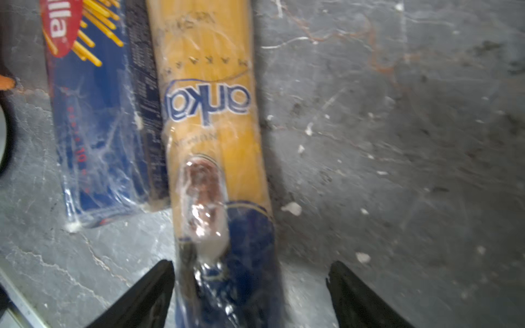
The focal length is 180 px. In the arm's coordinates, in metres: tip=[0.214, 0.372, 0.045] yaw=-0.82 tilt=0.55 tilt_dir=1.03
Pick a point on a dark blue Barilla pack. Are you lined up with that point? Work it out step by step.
Dark blue Barilla pack: pixel (99, 53)
Spot straight below the gripper: (250, 266)
Offset right in the picture ≈ -0.083 m
Offset up in the picture ≈ 0.110 m
Picture right, in the arm's axes = (cos(yaw), sin(yaw)) = (cos(-0.82), sin(-0.82)) = (0.682, -0.731)
Picture up, in the arm's axes = (-sin(yaw), cos(yaw)) = (0.731, 0.682)
Move = offset right × picture right + offset up × picture up = -0.083 × (0.682, -0.731) + 0.110 × (0.731, 0.682) = (0.024, 0.136) m
New position = tip + move = (0.214, 0.372) + (0.024, 0.136) = (0.238, 0.508) m
Distance to move = √(0.024² + 0.136²) = 0.138 m
Lined up (within 0.02 m)? 0.138 ≥ 0.02, so no
